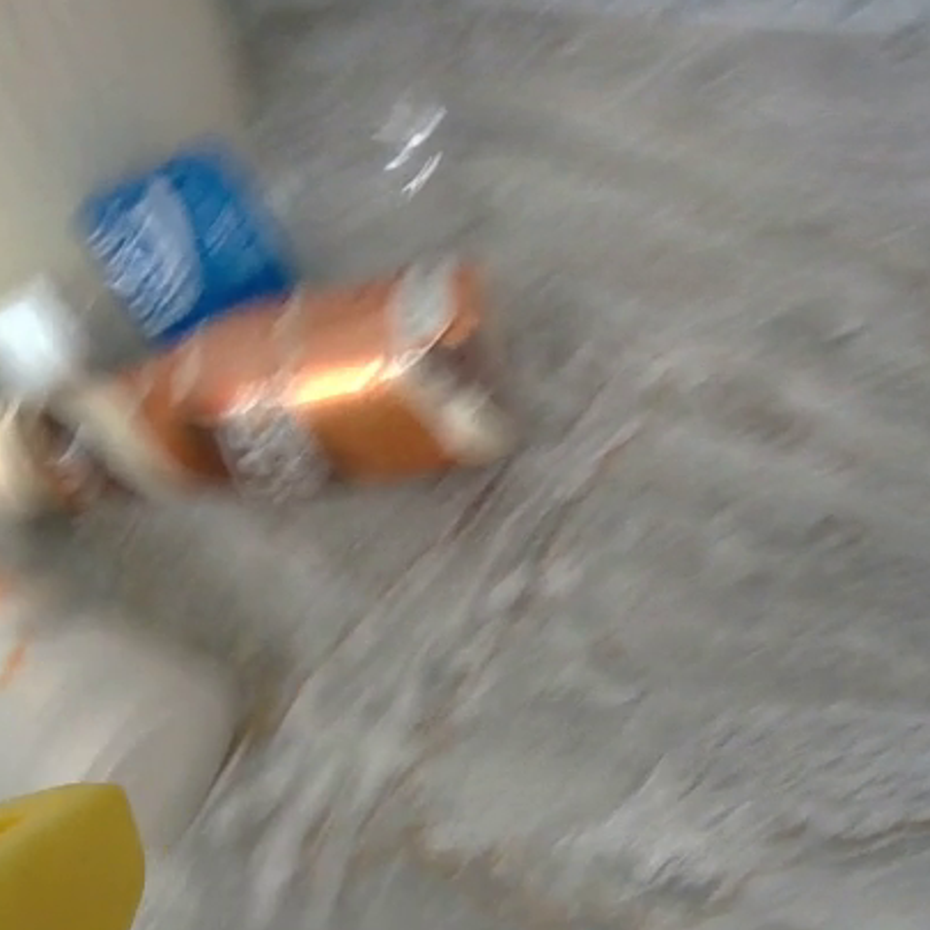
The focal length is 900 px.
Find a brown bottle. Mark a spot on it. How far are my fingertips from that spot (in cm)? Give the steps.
Where the fingertips would meet: pixel (580, 818), depth ≈ 9.3 cm
Brown bottle: pixel (308, 391), depth ≈ 24.6 cm
Ahead = object depth − fingertip depth = 24.6 − 9.3 = 15.3 cm
Right of the fingertips ≈ -7.3 cm
Down from the fingertips ≈ -5.9 cm
Total distance = √(ahead² + right² + down²) = √(15.3² + (-7.3)² + (-5.9)²) = 17.9 cm
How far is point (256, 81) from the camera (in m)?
0.40
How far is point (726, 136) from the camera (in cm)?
37.4
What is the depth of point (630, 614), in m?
0.26
